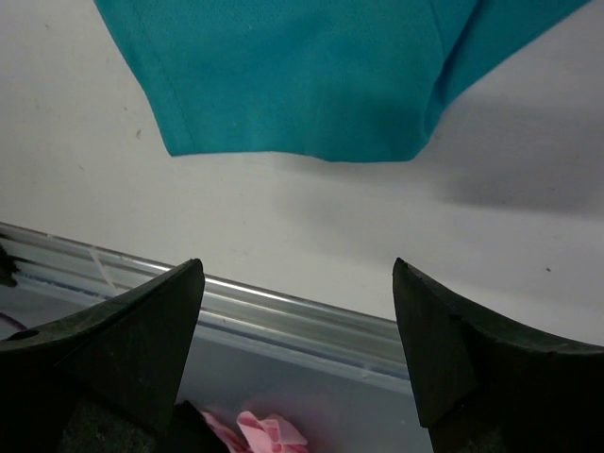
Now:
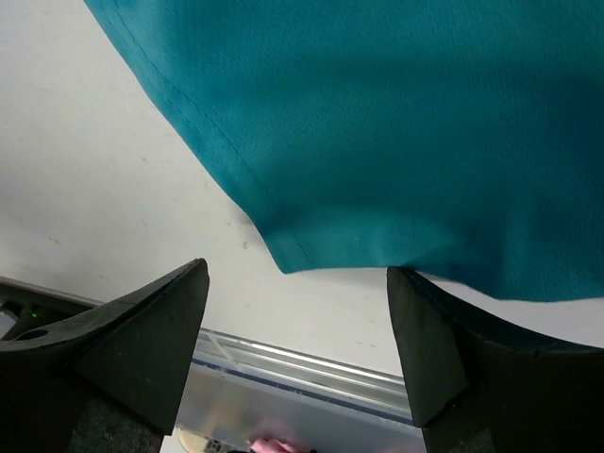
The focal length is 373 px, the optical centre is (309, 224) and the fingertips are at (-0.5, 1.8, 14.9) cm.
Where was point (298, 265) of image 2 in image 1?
[184, 149]
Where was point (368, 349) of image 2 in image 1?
[241, 257]
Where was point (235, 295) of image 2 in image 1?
[123, 197]
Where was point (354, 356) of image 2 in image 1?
[228, 267]
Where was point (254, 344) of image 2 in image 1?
[136, 261]
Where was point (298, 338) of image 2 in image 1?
[179, 247]
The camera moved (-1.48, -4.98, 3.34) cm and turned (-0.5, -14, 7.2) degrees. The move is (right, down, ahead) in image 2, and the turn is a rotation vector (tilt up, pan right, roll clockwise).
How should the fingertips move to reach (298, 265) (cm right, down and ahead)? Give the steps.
Same point in image 1: (184, 149)
Lens distortion: small
With the camera's turn undone = (184, 149) rotated by (0.5, 14, -7.2) degrees = (271, 159)
Disparity in y = 159 - 265 = -106 px
Pixels from centre = 159 - 224 = -65 px
Depth = (focal length * move down - pixels from centre * move ahead) / disparity = (373 * (-4.98) - (-65) * 3.34) / (-106) = (-1857.54 - (-217.1)) / (-106) = -1640.44 / (-106) = 15.5 cm
Right of the camera = (x - centre x) * depth / focal length = (298 - 309) * 15.5 / 373 = -0.5 cm
Down from the camera = (y - centre y) * depth / focal length = (265 - 224) * 15.5 / 373 = 1.7 cm
From the fingertips = (right, down, depth) - fingertips = (-0.5, 1.7, 15.5) - (-0.5, 1.8, 14.9) = (0.0, -0.1, 0.6) cm
If I closed now, would that point be between the fingertips? yes
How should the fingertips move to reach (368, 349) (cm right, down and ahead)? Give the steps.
Same point in image 1: (241, 257)
Lens distortion: small
With the camera's turn undone = (241, 257) rotated by (0.5, 14, -7.2) degrees = (337, 256)
Disparity in y = 256 - 349 = -93 px
Pixels from centre = 256 - 224 = 32 px
Depth = (focal length * move down - pixels from centre * move ahead) / disparity = (373 * (-4.98) - 32 * 3.34) / (-93) = (-1857.54 - 106.88) / (-93) = -1964.42 / (-93) = 21.1 cm
Right of the camera = (x - centre x) * depth / focal length = (368 - 309) * 21.1 / 373 = 3.3 cm
Down from the camera = (y - centre y) * depth / focal length = (349 - 224) * 21.1 / 373 = 7.1 cm
From the fingertips = (right, down, depth) - fingertips = (3.3, 7.1, 21.1) - (-0.5, 1.8, 14.9) = (3.8, 5.3, 6.2) cm
If I closed now, would that point be between the fingertips? no
